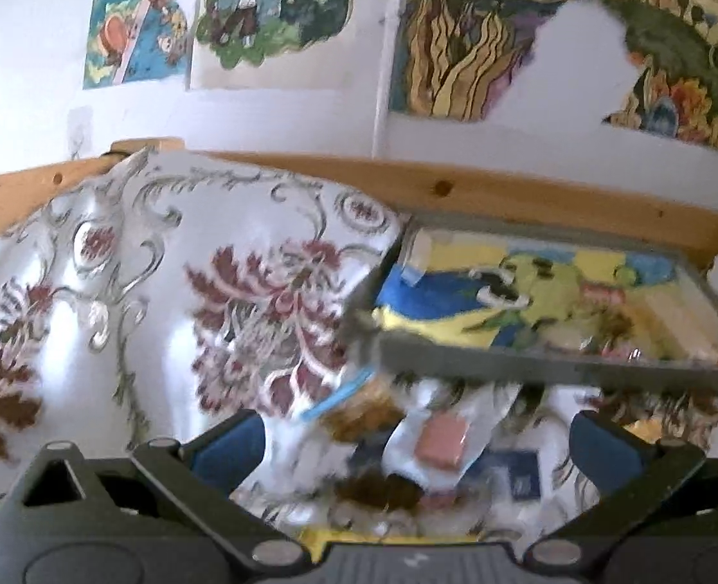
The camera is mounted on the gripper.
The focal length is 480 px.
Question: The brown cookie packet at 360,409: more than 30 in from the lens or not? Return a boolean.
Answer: false

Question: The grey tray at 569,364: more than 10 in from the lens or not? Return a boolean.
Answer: true

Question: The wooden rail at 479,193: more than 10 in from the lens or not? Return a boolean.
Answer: true

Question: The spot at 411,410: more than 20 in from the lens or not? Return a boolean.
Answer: false

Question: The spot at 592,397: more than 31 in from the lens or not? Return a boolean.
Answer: false

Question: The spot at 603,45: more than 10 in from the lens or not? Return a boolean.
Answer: true

